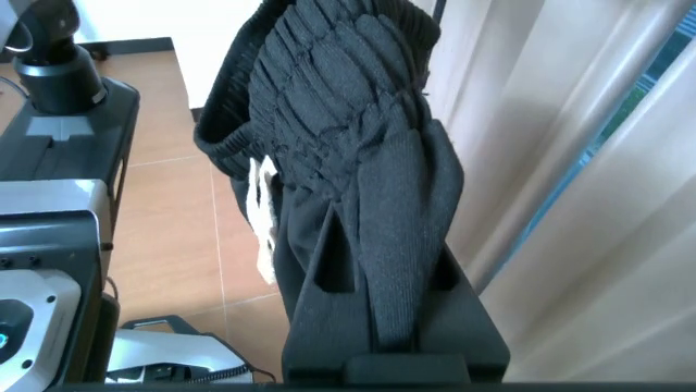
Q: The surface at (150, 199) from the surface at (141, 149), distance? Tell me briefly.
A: Around 0.332 m.
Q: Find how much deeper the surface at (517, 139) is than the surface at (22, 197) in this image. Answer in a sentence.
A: The gap is 0.402 m.
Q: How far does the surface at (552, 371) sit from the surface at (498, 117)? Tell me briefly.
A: approx 0.675 m
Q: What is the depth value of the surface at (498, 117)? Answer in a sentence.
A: The depth is 0.840 m.
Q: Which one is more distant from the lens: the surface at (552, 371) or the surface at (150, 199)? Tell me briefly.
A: Looks like the surface at (150, 199).
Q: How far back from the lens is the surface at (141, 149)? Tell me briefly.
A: About 1.679 m from the camera.
